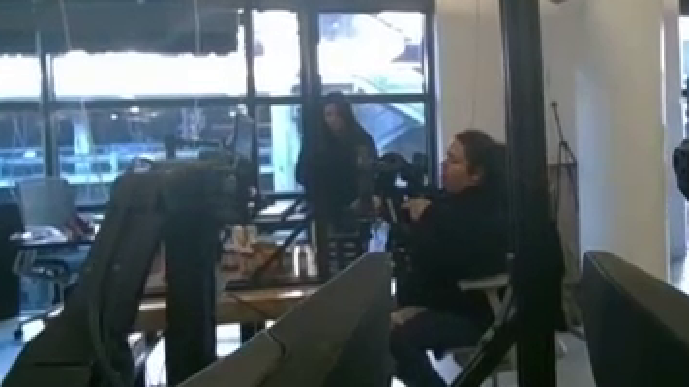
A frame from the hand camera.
Give the depth of point (585,149) relative to the camera. Answer: ~4.65 m
Report the depth value at point (105,55). Answer: ~4.49 m
Depth order question: does point (190,113) come after point (504,26) going away from the camera? Yes or no? Answer: Yes
Judging from the image, how far is point (190,113) from point (585,149)? Answer: ~2.93 m
What's the z-distance of point (407,59) from the camera? Answer: ~4.69 m
